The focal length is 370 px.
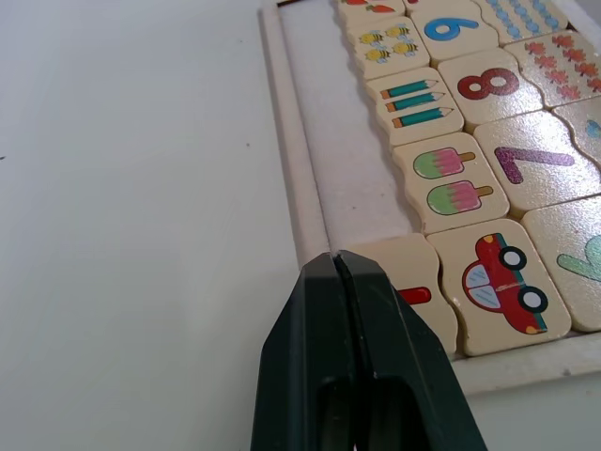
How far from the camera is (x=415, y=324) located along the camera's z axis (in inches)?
2.63

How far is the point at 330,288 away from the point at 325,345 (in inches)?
0.52

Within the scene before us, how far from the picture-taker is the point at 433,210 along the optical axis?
120 millimetres

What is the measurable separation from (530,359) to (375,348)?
0.200 ft

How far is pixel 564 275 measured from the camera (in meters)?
0.101

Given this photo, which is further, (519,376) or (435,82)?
(435,82)

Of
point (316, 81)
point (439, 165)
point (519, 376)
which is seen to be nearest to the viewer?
point (519, 376)

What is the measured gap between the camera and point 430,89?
150 mm

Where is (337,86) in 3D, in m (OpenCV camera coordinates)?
(0.017, -0.064, 0.172)

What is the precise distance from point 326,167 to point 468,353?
0.279 feet

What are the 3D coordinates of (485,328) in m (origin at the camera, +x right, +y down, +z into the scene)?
(0.049, 0.028, 0.098)

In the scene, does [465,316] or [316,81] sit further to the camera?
[316,81]

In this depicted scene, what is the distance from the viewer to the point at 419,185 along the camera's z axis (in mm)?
127

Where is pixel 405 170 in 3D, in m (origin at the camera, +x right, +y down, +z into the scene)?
(0.038, -0.019, 0.133)

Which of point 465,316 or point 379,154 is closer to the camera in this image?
point 465,316

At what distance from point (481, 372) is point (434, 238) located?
4.0 centimetres

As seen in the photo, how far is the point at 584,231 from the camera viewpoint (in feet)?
0.348

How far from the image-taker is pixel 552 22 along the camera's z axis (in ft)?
0.520

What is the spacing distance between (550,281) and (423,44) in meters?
0.119

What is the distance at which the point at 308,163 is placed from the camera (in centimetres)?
15.3

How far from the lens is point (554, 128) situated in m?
0.128

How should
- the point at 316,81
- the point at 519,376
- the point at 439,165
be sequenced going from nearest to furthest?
1. the point at 519,376
2. the point at 439,165
3. the point at 316,81
